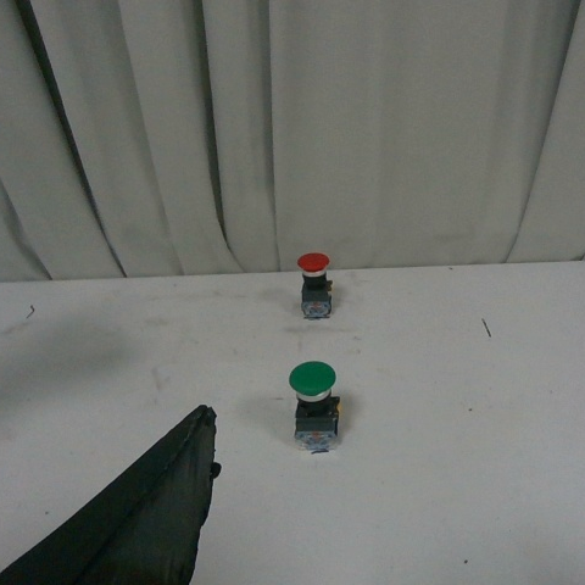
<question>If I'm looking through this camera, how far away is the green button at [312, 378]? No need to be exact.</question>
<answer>About 393 millimeters.</answer>
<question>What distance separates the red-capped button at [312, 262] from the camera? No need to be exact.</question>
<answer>Close to 574 millimeters.</answer>
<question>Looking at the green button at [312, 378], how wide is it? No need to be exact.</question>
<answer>Probably around 36 millimeters.</answer>
